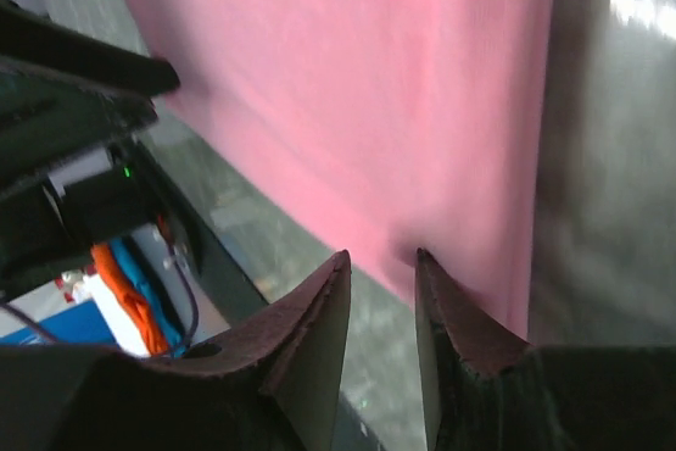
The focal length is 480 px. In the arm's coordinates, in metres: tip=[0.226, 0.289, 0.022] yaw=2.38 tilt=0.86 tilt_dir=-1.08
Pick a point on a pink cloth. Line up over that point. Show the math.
Pink cloth: at (358, 54)
Spot straight below the gripper: (402, 251)
Gap right in the picture ≈ -0.018 m
Gap up in the picture ≈ 0.058 m
Picture right, in the arm's axes = (cos(yaw), sin(yaw)) = (cos(2.38), sin(2.38)) = (-0.724, 0.690)
Picture up, in the arm's axes = (-sin(yaw), cos(yaw)) = (-0.690, -0.724)
Move = gap right × picture right + gap up × picture up = -0.018 × (-0.724, 0.690) + 0.058 × (-0.690, -0.724) = (-0.027, -0.054) m
New position = tip + move = (0.226, 0.289) + (-0.027, -0.054) = (0.199, 0.235) m
Distance to move = √((-0.027)² + (-0.054)²) = 0.060 m
Lined up to begin with (within 0.02 m)? 0.060 ≥ 0.02, so no
